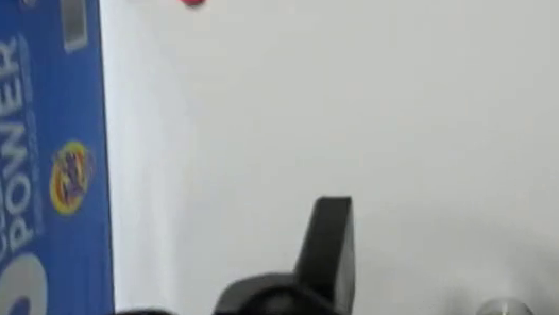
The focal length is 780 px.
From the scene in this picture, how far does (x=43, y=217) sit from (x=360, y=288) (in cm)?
20.6

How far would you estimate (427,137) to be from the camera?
47.9 centimetres

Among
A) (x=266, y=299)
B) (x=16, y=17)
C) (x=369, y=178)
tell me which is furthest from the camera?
(x=369, y=178)

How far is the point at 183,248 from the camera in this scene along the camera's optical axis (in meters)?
0.57

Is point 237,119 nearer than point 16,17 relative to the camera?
No

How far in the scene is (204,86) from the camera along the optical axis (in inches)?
20.15

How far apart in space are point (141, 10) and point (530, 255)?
291mm

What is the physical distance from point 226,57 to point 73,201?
0.438 feet

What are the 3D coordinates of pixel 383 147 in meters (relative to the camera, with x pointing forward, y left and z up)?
(0.490, -0.066, 0.006)

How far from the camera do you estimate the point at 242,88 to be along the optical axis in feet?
1.66

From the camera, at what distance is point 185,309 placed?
591 mm

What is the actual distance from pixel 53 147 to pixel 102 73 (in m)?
0.06

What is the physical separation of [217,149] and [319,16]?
11.7 centimetres

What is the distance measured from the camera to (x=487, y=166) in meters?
0.47

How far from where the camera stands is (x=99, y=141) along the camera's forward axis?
0.54m

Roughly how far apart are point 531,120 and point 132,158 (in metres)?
0.27

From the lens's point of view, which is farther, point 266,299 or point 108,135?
point 108,135

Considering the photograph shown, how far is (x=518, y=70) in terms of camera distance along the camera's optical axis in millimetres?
445

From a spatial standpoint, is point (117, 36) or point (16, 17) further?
point (117, 36)

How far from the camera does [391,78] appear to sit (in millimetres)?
471

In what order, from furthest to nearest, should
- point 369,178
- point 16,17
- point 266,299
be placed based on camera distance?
point 369,178 > point 16,17 > point 266,299

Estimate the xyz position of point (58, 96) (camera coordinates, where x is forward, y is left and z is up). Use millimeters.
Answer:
(493, 128, 37)

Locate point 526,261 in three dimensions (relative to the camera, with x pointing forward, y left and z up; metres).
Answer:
(0.492, -0.160, -0.068)
